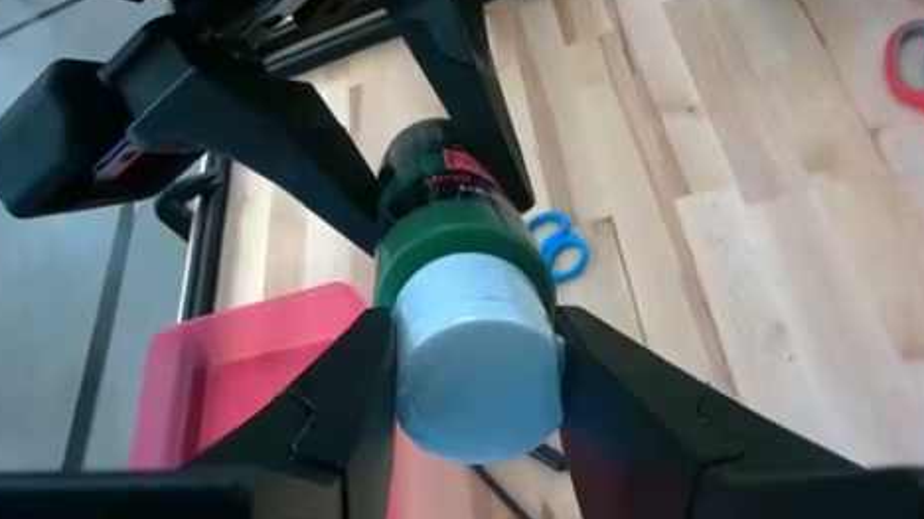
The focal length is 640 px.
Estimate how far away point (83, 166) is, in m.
0.17
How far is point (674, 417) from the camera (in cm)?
6.8
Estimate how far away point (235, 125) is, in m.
0.16
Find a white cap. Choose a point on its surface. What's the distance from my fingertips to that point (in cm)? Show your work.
Where the fingertips would meet: at (477, 333), depth ≈ 11.0 cm
White cap: at (476, 340), depth ≈ 9.0 cm
Forward = object depth - fingertip depth = 9.0 - 11.0 = -2.0 cm
Right of the fingertips ≈ -0.2 cm
Down from the fingertips ≈ -0.2 cm
Distance = √(forward² + right² + down²) = √((-2.0)² + (-0.2)² + (-0.2)²) = 2.0 cm
